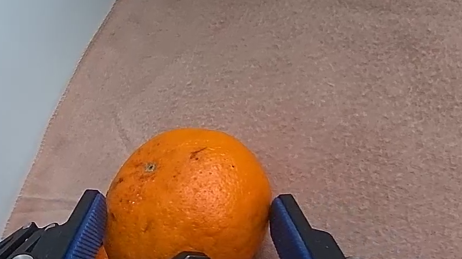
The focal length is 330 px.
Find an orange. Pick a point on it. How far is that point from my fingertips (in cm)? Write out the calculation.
Where the fingertips would meet: pixel (187, 205), depth: about 12.9 cm
Orange: pixel (193, 188), depth: about 10.4 cm
Ahead = object depth - fingertip depth = 10.4 - 12.9 = -2.5 cm
Right of the fingertips: about 0.1 cm
Down from the fingertips: about -1.3 cm
Distance = sqrt(ahead^2 + right^2 + down^2) = sqrt((-2.5)^2 + 0.1^2 + (-1.3)^2) = 2.8 cm
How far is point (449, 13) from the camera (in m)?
0.106
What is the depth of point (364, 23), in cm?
13.3
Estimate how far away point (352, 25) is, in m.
0.137
